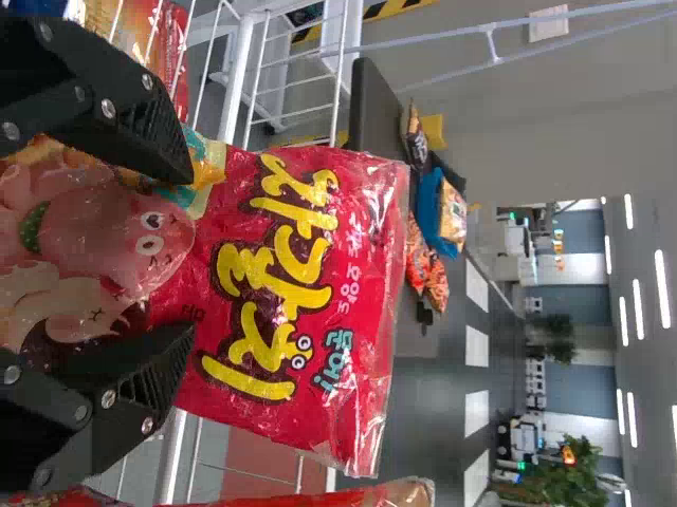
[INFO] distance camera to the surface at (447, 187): 52.5 inches
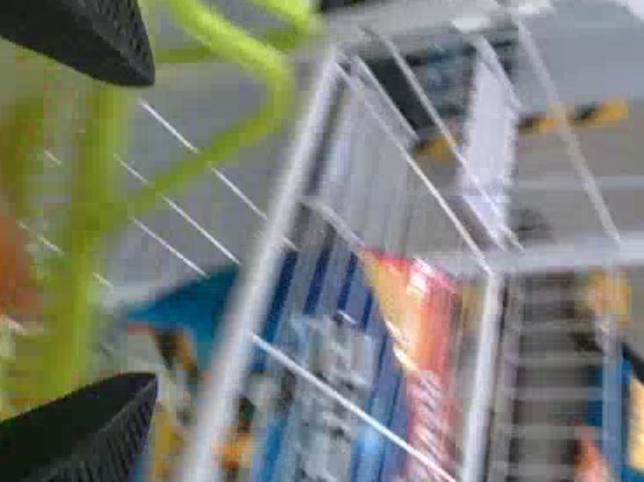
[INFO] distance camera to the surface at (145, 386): 6.5 inches
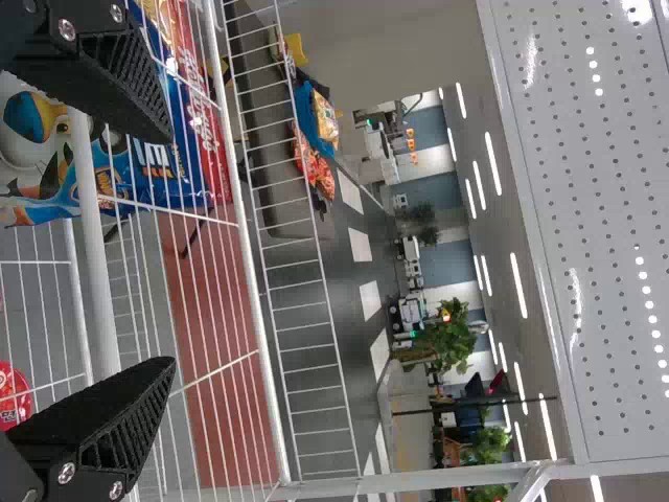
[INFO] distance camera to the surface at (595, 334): 17.5 inches
